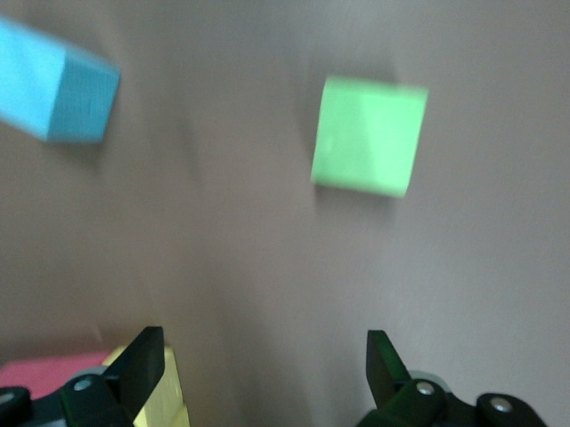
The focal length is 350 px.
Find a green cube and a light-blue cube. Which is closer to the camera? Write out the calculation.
Green cube: at (369, 119), depth ≈ 20.8 cm
Light-blue cube: at (58, 89), depth ≈ 23.2 cm
Depths: 20.8 < 23.2
Closer: green cube
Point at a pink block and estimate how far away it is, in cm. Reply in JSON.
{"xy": [46, 374], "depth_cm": 33.1}
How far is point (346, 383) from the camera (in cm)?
31.2
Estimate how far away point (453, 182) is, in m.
0.264
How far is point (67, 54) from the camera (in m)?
0.227
